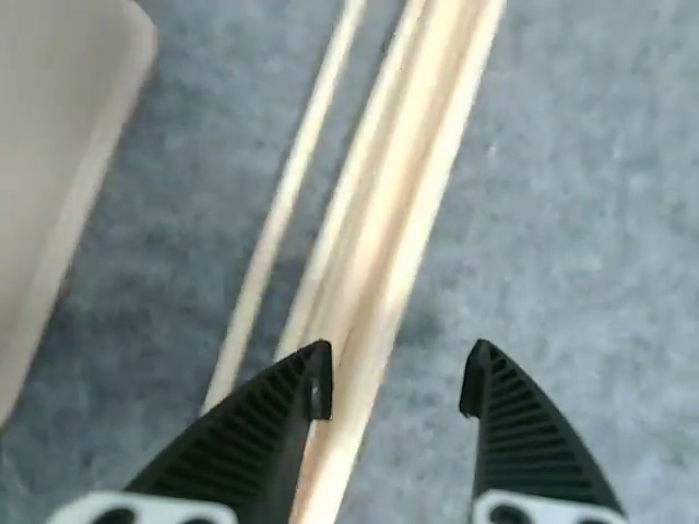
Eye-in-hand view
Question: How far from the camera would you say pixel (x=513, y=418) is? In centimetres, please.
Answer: 9.4 cm

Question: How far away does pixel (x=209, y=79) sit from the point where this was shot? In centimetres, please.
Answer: 15.2 cm

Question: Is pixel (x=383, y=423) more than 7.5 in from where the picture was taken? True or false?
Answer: False

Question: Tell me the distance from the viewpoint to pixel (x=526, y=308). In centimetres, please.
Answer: 14.1 cm

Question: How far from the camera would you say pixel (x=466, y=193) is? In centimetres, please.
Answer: 14.6 cm

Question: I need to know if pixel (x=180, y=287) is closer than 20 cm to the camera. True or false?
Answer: True

